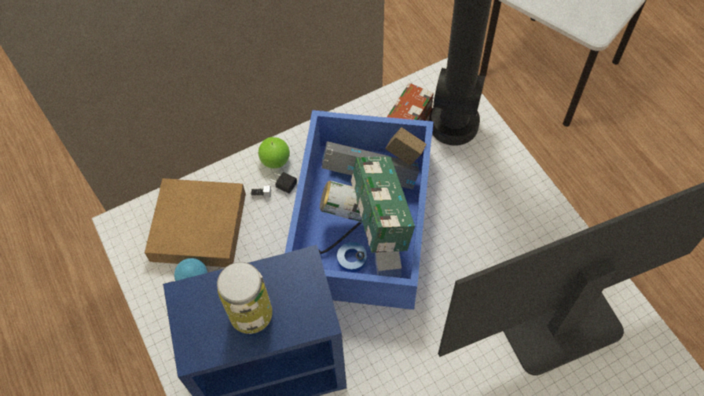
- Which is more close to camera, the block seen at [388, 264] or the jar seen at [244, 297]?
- The jar.
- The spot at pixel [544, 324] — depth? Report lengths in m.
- 1.48 m.
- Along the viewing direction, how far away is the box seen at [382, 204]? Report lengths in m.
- 1.42 m.
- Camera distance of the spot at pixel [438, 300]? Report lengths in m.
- 1.53 m.
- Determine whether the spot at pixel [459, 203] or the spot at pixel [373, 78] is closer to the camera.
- The spot at pixel [459, 203].
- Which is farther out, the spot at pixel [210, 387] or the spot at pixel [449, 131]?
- The spot at pixel [449, 131].
